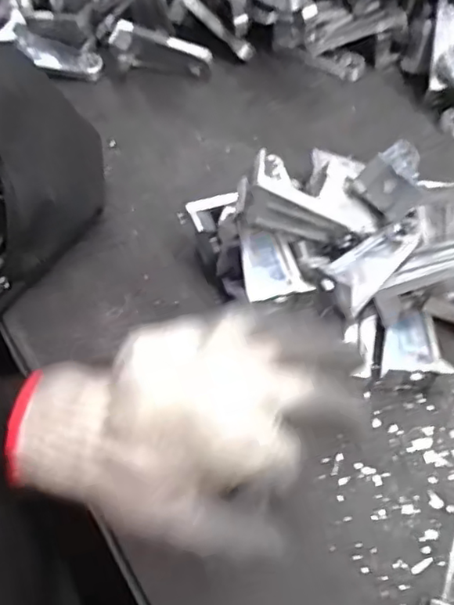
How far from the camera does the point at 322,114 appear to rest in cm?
60.1

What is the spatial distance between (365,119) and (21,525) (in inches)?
18.59

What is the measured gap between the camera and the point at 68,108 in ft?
1.770

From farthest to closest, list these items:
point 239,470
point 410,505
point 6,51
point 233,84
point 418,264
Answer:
point 233,84 > point 6,51 > point 418,264 > point 410,505 > point 239,470

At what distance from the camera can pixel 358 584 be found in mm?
353

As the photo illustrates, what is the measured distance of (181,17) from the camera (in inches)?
25.62

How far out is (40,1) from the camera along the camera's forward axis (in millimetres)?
642

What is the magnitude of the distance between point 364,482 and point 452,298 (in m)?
0.148

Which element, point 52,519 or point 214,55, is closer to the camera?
point 52,519

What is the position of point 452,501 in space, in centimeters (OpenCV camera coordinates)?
(14.6, 12.9, 38.0)

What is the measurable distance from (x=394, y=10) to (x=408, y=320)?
33.2 centimetres

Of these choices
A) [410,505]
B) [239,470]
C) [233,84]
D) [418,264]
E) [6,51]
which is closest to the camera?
[239,470]

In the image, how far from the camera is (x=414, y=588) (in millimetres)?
351

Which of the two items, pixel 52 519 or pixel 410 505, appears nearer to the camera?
pixel 410 505

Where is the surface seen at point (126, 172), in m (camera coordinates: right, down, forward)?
(-0.091, -0.115, 0.554)

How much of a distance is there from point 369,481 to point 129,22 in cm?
48.4

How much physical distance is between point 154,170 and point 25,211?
0.136 meters

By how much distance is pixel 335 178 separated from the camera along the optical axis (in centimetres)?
45.9

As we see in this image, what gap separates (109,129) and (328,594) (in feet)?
1.465

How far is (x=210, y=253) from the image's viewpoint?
482mm

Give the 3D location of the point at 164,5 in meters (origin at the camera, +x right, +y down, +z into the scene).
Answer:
(-0.062, -0.292, 0.627)

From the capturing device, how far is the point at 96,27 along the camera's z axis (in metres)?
0.647
